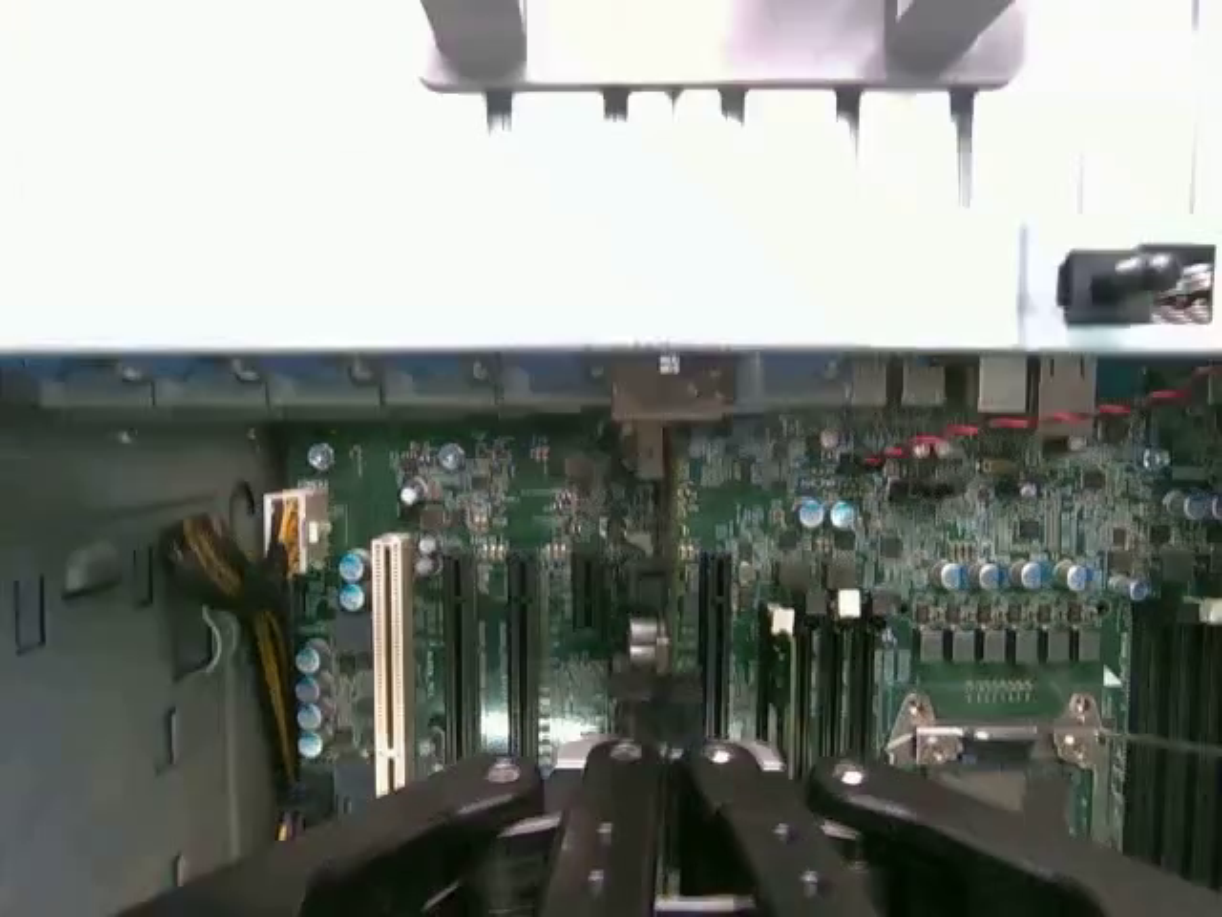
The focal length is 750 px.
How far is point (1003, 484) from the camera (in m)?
0.240
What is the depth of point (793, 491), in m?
0.240
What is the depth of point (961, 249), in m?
0.089
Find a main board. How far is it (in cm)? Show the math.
Pixel: (902, 568)
Edges: (298, 601), (1194, 601)
Size in pixels = 1194 - 298 = 896 px
Physical size: about 28.2 cm
Depth = focal length * physical size / size in pixels = 750 * 28.2 / 896 = 23.6 cm
